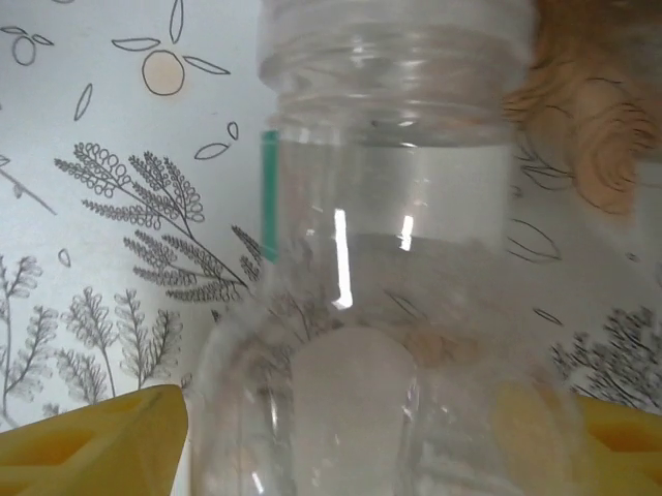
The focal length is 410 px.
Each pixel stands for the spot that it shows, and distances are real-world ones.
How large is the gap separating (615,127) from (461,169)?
0.039 meters

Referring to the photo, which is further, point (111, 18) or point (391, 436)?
point (391, 436)

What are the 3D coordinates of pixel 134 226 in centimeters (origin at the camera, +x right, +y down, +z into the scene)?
(-4.6, -0.5, 9.4)

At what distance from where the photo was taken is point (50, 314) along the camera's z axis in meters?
0.098

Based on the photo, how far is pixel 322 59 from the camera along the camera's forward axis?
87 mm

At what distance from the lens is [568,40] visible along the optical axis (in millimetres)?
90

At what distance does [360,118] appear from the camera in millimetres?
90

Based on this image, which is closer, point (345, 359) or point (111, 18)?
point (111, 18)

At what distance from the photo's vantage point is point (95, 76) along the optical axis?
86mm

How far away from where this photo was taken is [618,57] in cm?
9.1

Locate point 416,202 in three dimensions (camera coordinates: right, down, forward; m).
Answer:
(0.019, -0.011, 0.094)

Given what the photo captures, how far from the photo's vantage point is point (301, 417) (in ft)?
0.349

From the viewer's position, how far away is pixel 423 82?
0.291ft

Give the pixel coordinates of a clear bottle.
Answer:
(393, 311)

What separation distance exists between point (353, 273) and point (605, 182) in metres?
0.066

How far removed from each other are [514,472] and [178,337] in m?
0.082

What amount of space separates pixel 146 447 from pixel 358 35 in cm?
9.2
